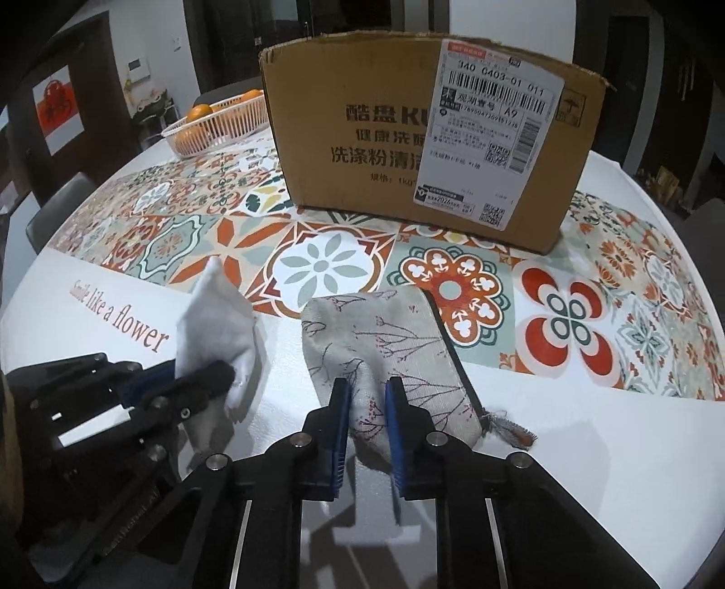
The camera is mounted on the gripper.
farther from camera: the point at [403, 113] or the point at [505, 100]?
The point at [403, 113] is the more distant one.
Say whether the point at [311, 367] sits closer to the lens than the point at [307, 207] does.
Yes
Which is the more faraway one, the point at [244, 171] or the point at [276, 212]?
The point at [244, 171].
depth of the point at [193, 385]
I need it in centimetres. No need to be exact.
Approximately 10 cm.
